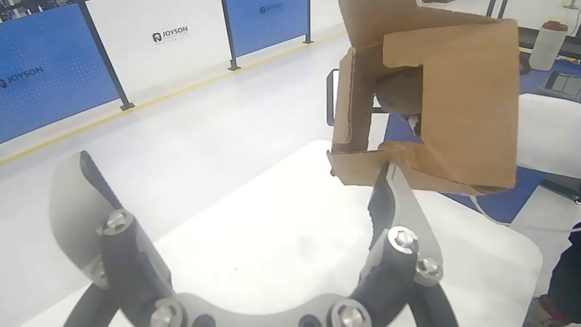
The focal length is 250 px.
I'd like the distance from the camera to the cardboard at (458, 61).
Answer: roughly 11.9 centimetres
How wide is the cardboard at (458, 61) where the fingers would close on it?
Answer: roughly 8.5 centimetres
